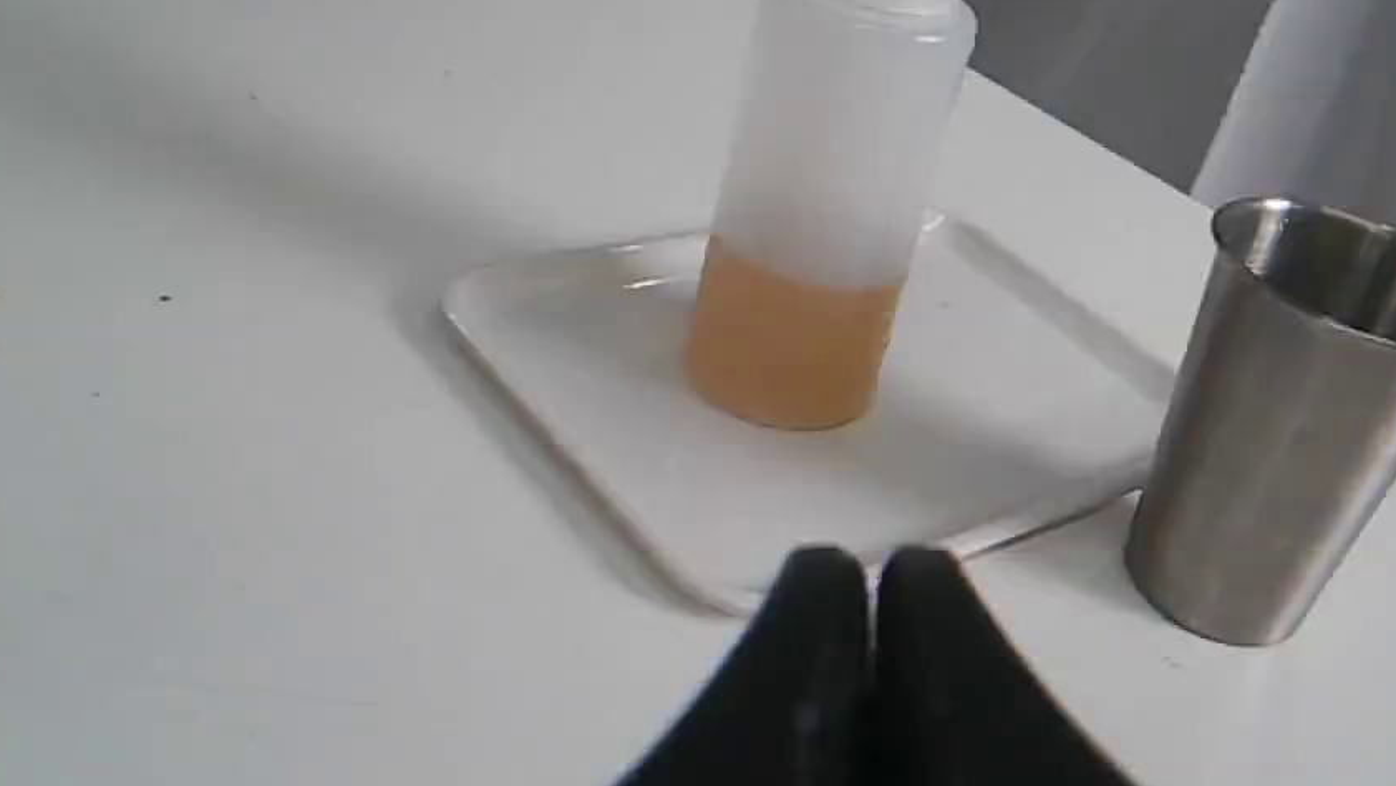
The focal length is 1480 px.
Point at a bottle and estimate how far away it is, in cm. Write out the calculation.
Position in the image: (831, 145)
Endpoints: (744, 74), (949, 117)
Size in pixels = sqrt((949 - 744)**2 + (117 - 74)**2) = 209 px
Actual size ~ 6.7 cm
Distance from the camera = focal length * actual size / size in pixels = 1480 * 6.7 / 209 = 47.4 cm
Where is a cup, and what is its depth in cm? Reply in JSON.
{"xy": [1302, 420], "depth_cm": 43.6}
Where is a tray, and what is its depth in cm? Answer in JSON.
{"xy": [1020, 413], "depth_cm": 57.8}
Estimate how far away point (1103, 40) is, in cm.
153.5
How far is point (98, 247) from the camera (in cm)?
49.2
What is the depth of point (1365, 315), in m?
0.48
